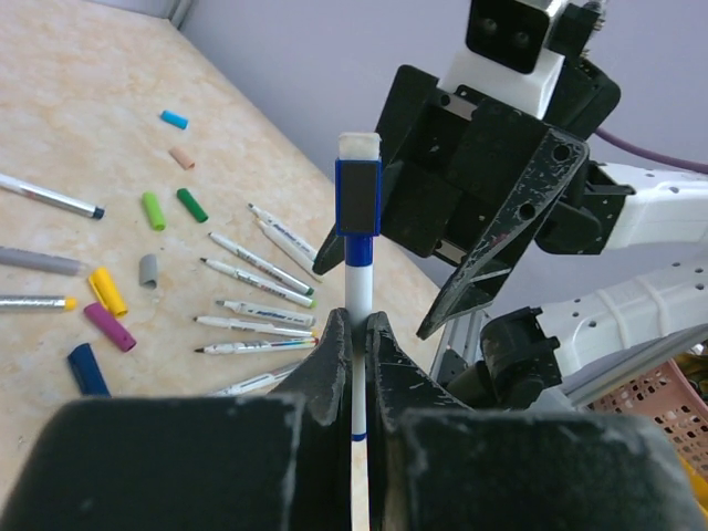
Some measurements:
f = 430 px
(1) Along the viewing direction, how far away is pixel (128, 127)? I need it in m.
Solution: roughly 0.48 m
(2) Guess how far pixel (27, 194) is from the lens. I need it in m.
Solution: roughly 0.34 m
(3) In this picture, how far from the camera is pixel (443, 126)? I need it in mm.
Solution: roughly 248 mm
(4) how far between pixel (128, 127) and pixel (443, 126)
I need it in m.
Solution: roughly 0.39 m
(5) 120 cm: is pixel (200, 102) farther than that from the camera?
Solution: no
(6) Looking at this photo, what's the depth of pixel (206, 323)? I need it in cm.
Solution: roughly 37 cm
